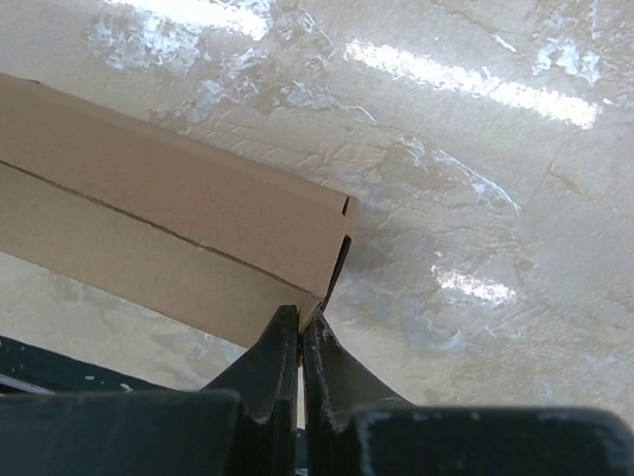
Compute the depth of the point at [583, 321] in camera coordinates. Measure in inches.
The point at [583, 321] sits about 9.4 inches away.

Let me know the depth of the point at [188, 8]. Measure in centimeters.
Approximately 22.7 centimeters.

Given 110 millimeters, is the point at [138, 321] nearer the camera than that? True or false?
false

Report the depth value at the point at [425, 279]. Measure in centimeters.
Its depth is about 24.4 centimeters.

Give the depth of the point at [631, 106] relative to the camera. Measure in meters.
Maybe 0.216 meters.

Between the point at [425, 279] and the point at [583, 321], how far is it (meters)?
About 0.083 meters.

